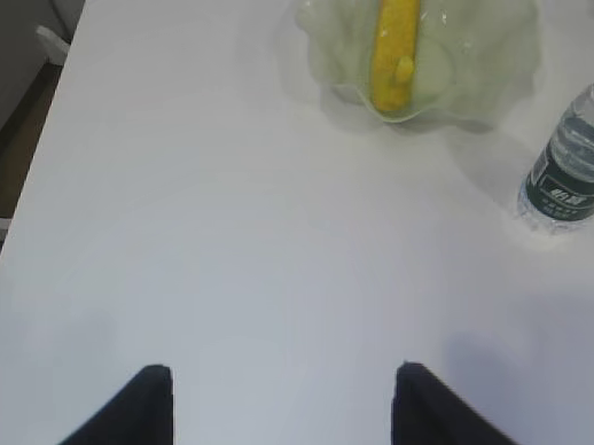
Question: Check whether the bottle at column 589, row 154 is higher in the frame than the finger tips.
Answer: Yes.

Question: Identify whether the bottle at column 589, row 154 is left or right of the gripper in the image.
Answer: Right.

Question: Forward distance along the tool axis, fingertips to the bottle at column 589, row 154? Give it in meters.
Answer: About 0.285 m.

